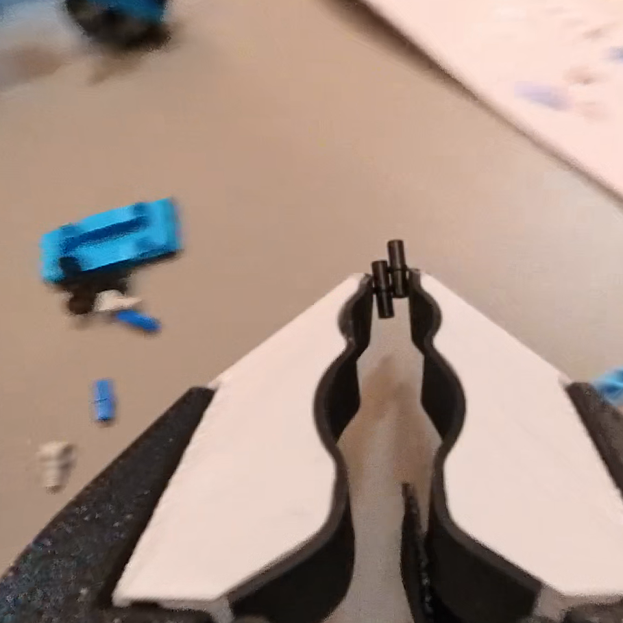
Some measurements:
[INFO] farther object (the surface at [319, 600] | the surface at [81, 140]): the surface at [81, 140]
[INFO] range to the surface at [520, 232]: 189 millimeters
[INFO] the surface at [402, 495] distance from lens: 176 millimeters
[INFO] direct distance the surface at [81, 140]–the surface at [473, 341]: 226 millimeters
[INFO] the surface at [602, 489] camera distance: 69 millimeters
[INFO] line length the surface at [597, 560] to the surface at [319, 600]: 36 millimeters
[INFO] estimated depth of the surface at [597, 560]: 61 millimeters
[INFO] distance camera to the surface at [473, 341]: 102 millimeters
